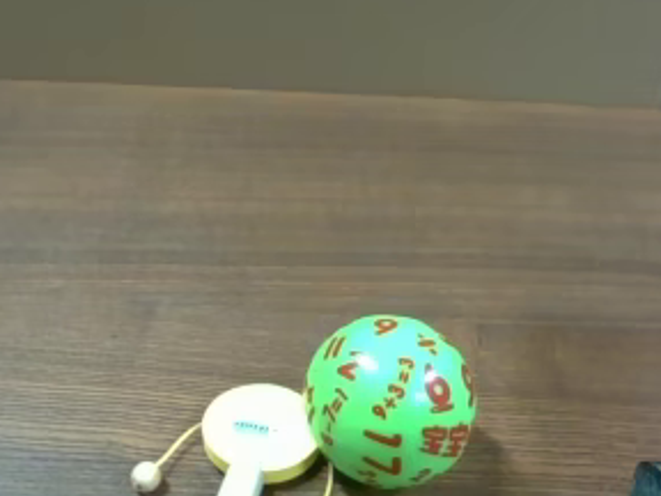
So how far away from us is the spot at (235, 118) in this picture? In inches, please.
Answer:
Roughly 23 inches.
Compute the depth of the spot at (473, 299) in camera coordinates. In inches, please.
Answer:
Approximately 16 inches.
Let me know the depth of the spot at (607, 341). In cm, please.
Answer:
Roughly 39 centimetres.
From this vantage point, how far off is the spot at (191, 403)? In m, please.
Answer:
I'd estimate 0.33 metres.
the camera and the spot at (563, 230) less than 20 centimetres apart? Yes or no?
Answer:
no
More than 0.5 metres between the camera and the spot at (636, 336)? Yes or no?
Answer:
no
